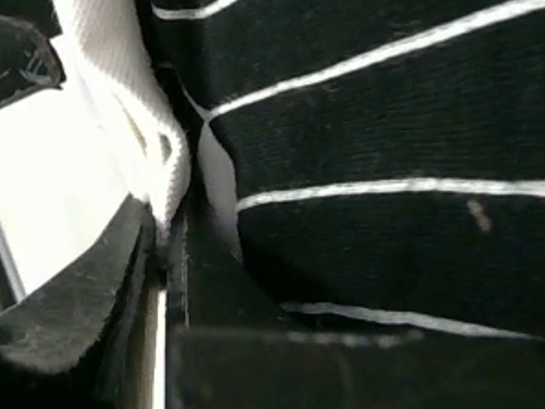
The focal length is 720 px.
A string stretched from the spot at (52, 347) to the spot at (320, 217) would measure 0.045 m.
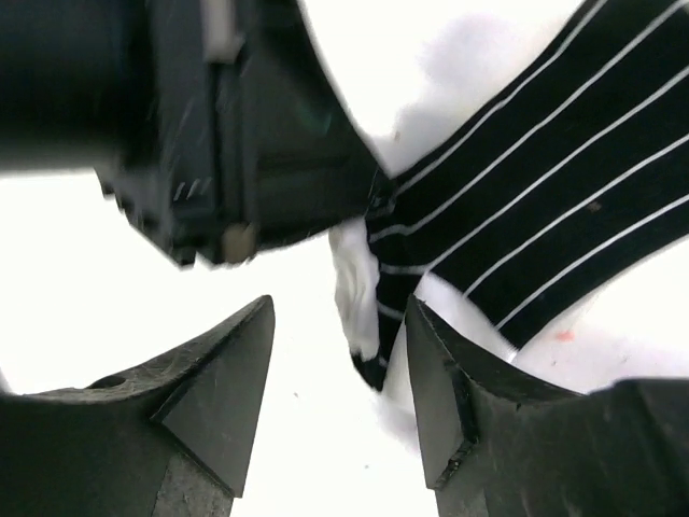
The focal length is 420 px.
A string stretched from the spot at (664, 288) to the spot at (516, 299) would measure 0.047 m.
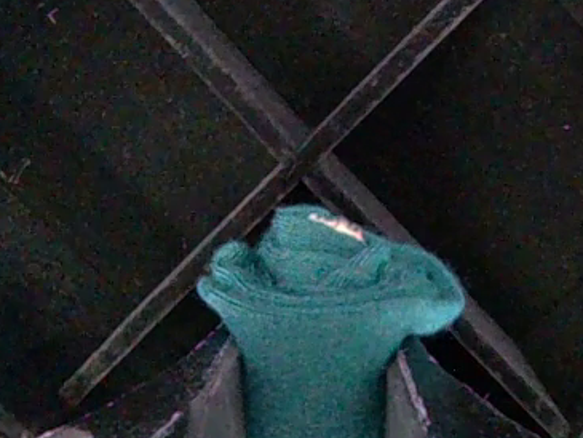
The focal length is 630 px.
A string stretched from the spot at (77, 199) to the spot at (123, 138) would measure 0.023 m.
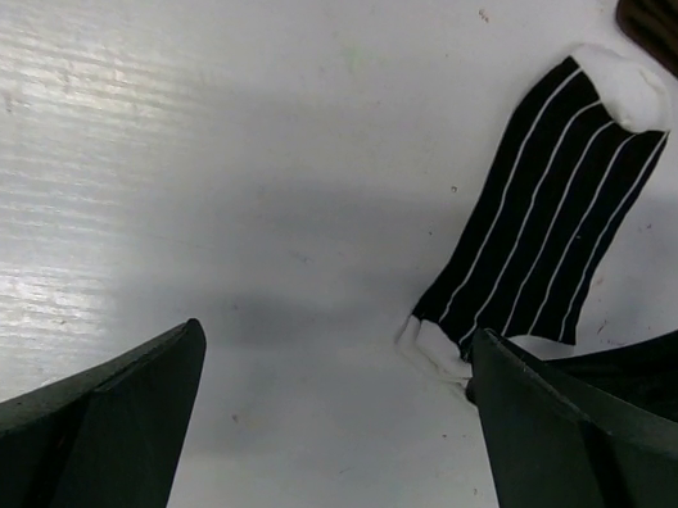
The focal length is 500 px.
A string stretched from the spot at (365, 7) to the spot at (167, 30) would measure 0.078 m.
